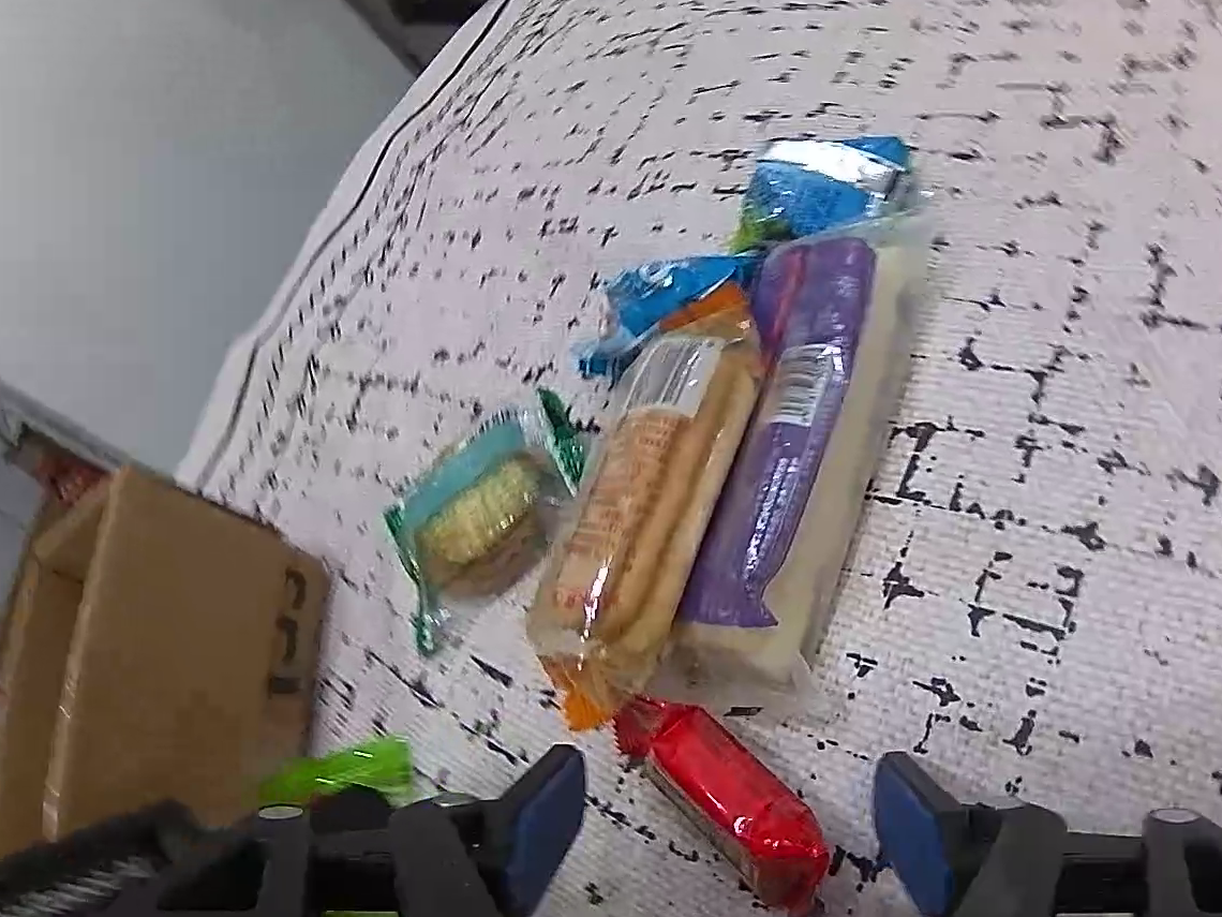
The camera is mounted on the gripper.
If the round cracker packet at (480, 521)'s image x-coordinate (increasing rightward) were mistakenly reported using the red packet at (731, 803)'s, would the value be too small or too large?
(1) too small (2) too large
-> (2)
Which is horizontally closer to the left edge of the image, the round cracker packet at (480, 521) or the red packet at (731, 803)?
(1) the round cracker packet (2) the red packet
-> (1)
